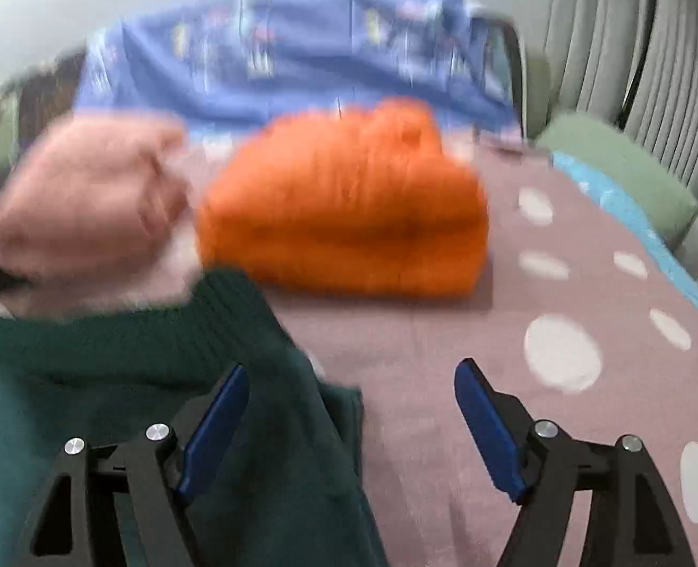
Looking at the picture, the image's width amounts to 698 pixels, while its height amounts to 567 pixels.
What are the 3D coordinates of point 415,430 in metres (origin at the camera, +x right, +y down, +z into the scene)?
(0.036, 0.081, 0.163)

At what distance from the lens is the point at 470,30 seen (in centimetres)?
72.6

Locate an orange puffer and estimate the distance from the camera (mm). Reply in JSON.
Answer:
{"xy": [349, 210], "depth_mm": 220}

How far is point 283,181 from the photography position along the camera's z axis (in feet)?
0.72

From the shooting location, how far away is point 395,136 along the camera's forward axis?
0.26 meters

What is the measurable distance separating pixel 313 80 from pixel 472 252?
80.2 centimetres

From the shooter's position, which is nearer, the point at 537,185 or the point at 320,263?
the point at 320,263

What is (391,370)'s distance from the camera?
7.56 inches

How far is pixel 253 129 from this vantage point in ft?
2.61

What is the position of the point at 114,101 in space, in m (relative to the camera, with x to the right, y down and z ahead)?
(-0.759, -0.582, 0.723)

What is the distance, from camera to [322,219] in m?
0.22

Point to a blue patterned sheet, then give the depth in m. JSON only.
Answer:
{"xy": [306, 50], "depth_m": 0.755}

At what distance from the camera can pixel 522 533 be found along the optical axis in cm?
4.1

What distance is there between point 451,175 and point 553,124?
3.047 feet

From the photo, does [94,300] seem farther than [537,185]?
No

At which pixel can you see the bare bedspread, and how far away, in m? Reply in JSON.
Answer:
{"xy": [439, 336], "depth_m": 0.209}

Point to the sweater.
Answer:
[120,385]

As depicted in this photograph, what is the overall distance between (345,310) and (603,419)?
0.655 feet

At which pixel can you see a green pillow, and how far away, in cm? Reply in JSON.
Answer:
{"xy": [619, 167], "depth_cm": 55.3}

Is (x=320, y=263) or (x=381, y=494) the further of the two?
(x=320, y=263)

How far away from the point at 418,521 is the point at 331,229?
0.19 metres

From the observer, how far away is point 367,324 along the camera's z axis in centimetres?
21.8
